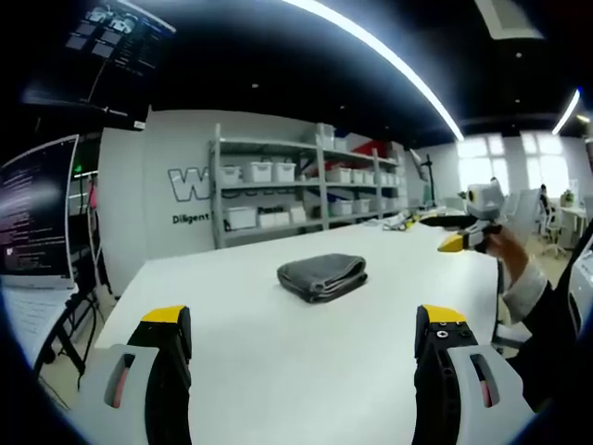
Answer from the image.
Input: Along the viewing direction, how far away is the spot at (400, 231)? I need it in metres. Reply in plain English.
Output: Depth: 1.20 m.
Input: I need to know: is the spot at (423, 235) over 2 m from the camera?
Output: nope
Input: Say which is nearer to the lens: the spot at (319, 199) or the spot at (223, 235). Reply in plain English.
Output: The spot at (223, 235) is closer.
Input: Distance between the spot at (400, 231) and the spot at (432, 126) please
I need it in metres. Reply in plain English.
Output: ~4.61 m
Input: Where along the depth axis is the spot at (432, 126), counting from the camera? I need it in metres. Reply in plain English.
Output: 3.83 m.
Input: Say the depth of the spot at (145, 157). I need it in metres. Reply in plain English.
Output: The spot at (145, 157) sits about 1.89 m away.
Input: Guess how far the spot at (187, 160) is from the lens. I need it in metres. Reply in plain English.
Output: About 2.27 m from the camera.
